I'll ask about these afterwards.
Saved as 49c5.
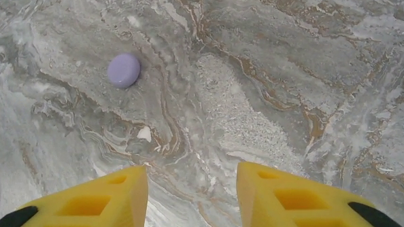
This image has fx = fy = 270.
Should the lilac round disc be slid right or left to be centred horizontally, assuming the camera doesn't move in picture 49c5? Right.
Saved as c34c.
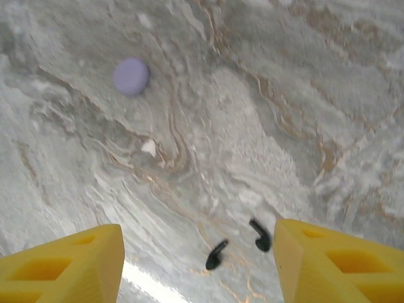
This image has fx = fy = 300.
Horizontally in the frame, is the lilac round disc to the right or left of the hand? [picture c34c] Left.
